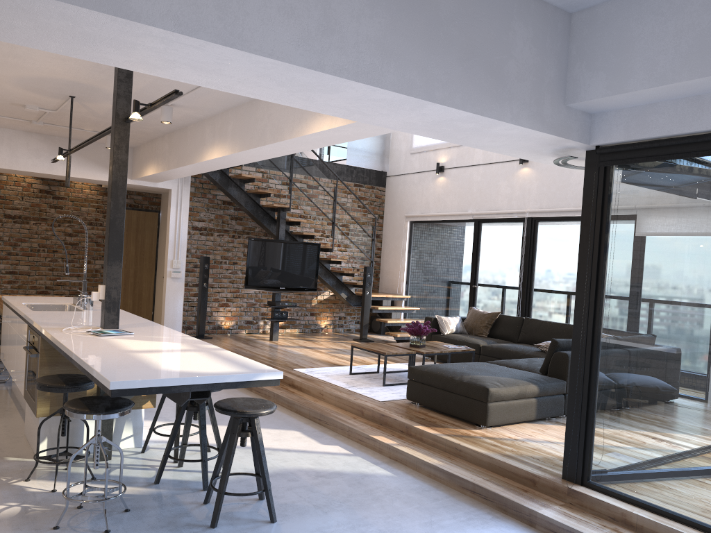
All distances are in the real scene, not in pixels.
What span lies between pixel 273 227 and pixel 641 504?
7.01m

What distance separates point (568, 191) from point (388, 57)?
19.6ft

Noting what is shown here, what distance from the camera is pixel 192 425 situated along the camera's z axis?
4629 mm

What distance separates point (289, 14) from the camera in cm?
247

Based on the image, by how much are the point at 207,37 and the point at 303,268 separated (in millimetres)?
7073

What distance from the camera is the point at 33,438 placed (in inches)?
170

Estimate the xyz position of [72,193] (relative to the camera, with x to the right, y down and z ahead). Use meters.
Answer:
(-4.55, -1.32, 9.89)

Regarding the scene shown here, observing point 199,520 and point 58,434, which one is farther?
point 58,434

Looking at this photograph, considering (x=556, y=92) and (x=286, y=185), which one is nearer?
(x=556, y=92)

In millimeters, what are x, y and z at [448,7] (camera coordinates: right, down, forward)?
(447, -1287, 2948)

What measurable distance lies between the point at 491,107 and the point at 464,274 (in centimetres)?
665

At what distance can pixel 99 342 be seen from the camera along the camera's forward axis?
3582 mm

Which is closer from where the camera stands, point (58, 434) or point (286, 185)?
point (58, 434)

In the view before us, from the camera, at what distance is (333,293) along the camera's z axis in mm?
10778

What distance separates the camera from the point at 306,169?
30.2ft

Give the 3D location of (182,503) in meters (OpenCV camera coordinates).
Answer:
(-1.01, 1.33, 3.59)

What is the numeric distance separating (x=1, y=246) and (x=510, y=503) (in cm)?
867

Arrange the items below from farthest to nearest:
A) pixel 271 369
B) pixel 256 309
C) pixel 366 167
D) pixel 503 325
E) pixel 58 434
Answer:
pixel 366 167 → pixel 256 309 → pixel 503 325 → pixel 58 434 → pixel 271 369

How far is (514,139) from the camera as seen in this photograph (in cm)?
361

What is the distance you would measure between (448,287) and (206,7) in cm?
804

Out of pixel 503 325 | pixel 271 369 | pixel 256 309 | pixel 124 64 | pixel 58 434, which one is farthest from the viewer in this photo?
pixel 256 309

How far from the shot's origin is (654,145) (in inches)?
132

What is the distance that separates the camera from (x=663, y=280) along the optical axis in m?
3.42
